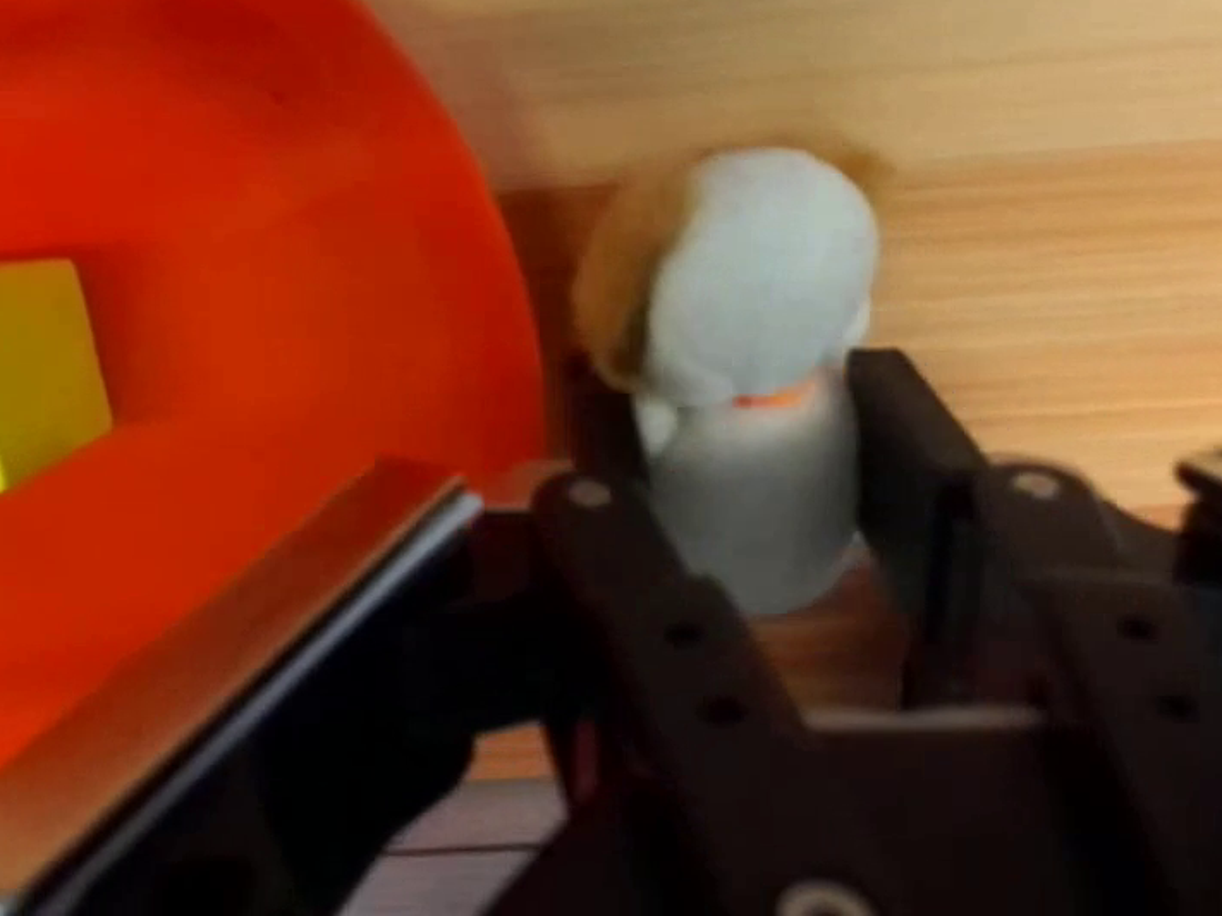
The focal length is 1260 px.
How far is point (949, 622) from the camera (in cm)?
13.7
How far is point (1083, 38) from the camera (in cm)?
17.3
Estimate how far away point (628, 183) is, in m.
0.177
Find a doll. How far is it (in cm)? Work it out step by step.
Location: (726, 265)
Opposite edges: (595, 366), (844, 385)
Apparent span = sqrt((844 - 595)^2 + (385 - 366)^2) = 250 px
True span ≈ 3.3 cm
Distance = focal length * true span / apparent span = 1260 * 3.3 / 250 = 16.6 cm
